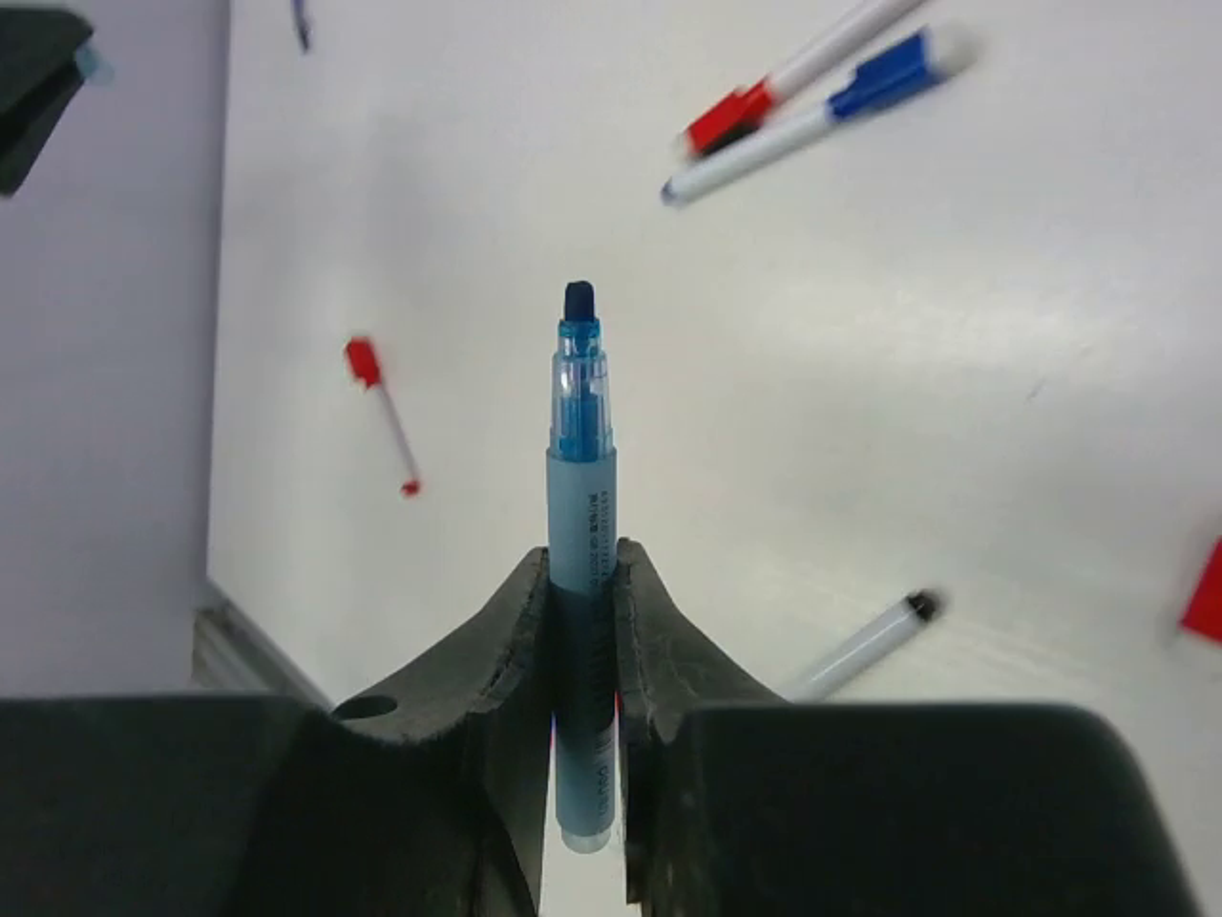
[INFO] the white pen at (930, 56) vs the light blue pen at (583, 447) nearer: the light blue pen
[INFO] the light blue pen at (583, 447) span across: 1.0 centimeters
